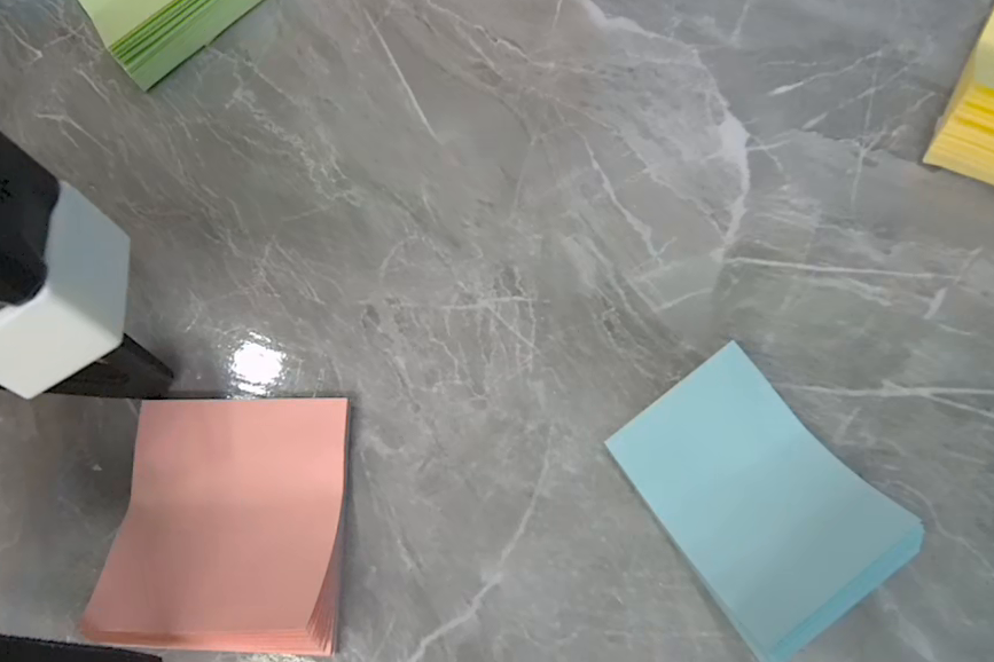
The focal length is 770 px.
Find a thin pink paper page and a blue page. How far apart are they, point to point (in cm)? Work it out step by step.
Thin pink paper page: at (226, 545), depth ≈ 25.8 cm
Blue page: at (791, 535), depth ≈ 22.0 cm
Difference across the image ≈ 17.4 cm
Depth difference = 25.8 − 22.0 = 3.8 cm
Straight-line distance = √(difference across the image² + depth difference²) = √(17.4² + 3.8²) = 17.8 cm
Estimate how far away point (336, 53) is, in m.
0.312
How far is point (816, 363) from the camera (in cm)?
25.0
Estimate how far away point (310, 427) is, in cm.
26.6
